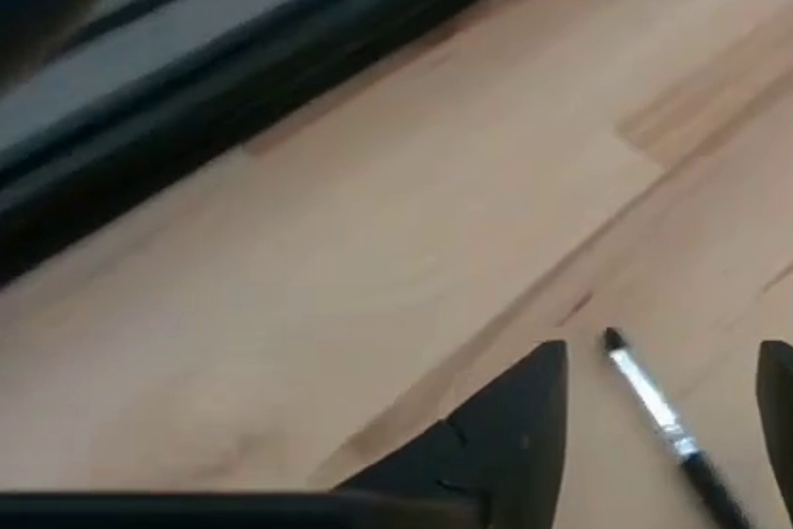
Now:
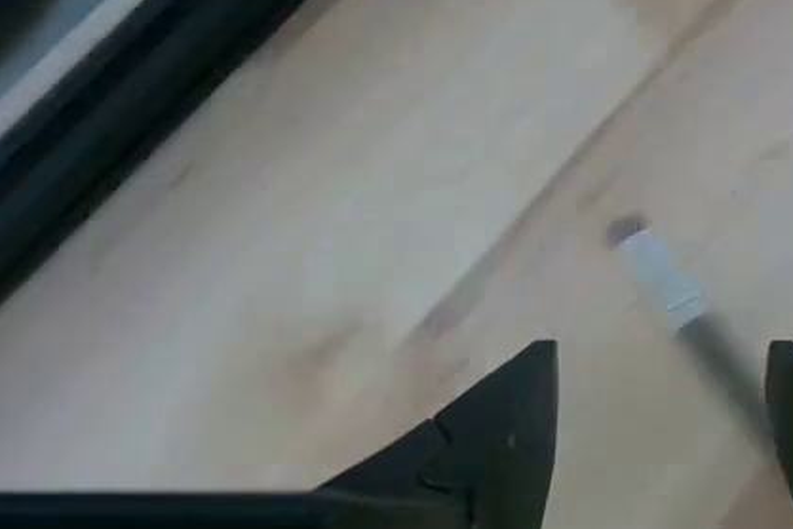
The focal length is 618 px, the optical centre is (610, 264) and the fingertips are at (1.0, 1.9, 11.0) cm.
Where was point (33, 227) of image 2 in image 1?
out of view
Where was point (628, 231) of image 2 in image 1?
[614, 344]
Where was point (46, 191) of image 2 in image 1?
out of view
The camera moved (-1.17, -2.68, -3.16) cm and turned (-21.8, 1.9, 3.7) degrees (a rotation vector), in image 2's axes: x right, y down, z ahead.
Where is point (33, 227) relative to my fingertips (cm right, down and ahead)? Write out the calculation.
Match in image 1: out of view, so can't triangulate
Depth ~ 17.1 cm
Right of the camera ~ -16.2 cm
Down from the camera ~ -1.0 cm
Offset = (right, down, depth) - fingertips = (-16.2, -1.0, 17.1) - (1.0, 1.9, 11.0) = (-17.2, -2.9, 6.1) cm
Between the fingers? no
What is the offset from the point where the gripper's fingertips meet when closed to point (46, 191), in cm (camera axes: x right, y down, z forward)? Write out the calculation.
Match in image 1: out of view, so can't triangulate
Depth ~ 16.7 cm
Right of the camera ~ -15.5 cm
Down from the camera ~ -2.0 cm
Offset = (right, down, depth) - fingertips = (-15.5, -2.0, 16.7) - (1.0, 1.9, 11.0) = (-16.5, -3.9, 5.7) cm
Between the fingers? no
